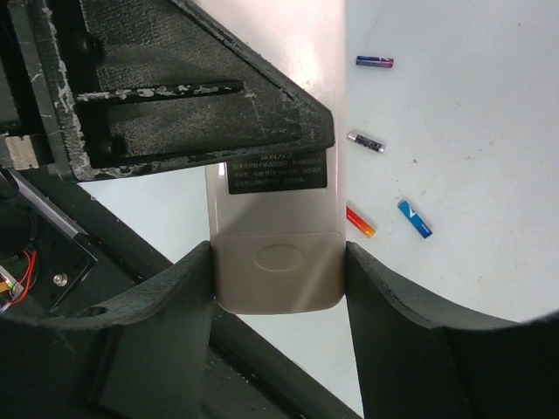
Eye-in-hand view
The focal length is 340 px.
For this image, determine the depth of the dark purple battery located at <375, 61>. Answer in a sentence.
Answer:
The picture puts the dark purple battery located at <375, 61> at a depth of 0.399 m.
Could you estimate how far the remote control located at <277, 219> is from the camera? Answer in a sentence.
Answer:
The scene depth at the remote control located at <277, 219> is 0.128 m.
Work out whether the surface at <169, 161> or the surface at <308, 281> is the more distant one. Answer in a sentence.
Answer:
Between the surface at <169, 161> and the surface at <308, 281>, the object deeper in the scene is the surface at <308, 281>.
